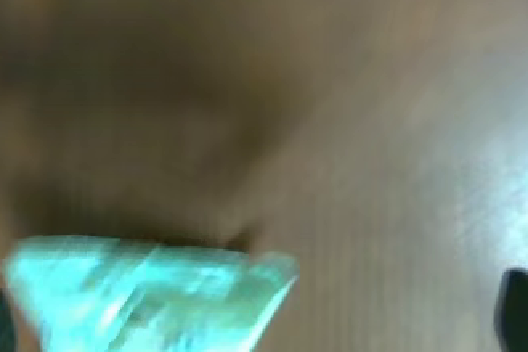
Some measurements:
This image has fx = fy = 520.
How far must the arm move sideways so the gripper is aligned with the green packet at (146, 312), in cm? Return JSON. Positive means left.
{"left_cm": 3.2}
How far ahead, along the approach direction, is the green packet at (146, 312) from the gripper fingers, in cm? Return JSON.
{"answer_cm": 5.8}
